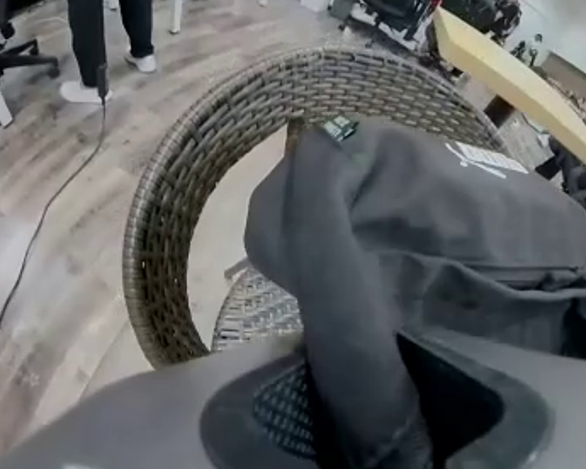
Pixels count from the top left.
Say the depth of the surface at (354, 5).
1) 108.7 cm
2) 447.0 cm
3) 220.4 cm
3)
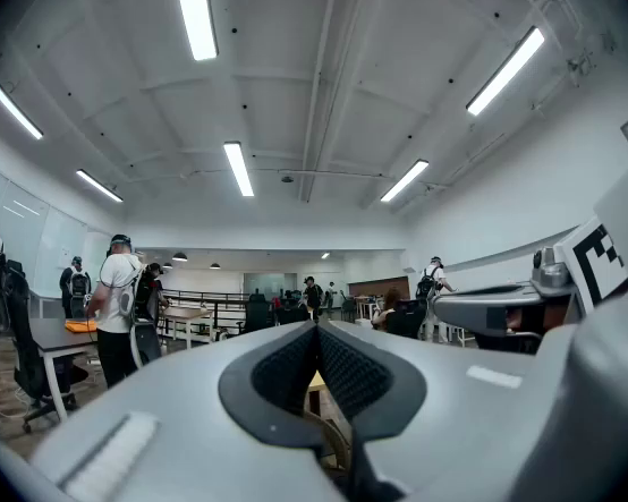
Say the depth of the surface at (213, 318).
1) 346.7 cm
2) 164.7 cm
1)
